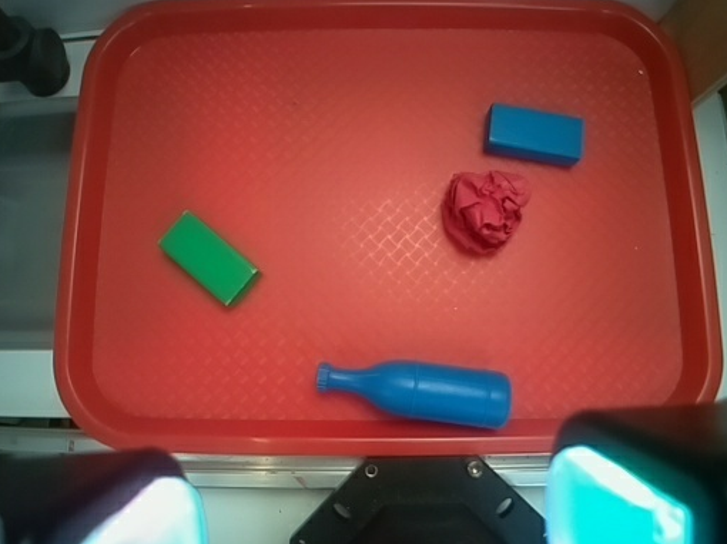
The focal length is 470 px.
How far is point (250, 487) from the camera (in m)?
0.281
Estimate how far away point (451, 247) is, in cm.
29.4
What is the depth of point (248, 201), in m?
0.298
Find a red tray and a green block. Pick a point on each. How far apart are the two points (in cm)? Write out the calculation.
Red tray: pixel (391, 22), depth ~ 30.9 cm
Green block: pixel (208, 258), depth ~ 28.3 cm
Difference across the image ~ 19.5 cm
Depth difference = 30.9 - 28.3 = 2.6 cm
Total distance = sqrt(difference across the image**2 + depth difference**2) = sqrt(19.5**2 + 2.6**2) = 19.7 cm
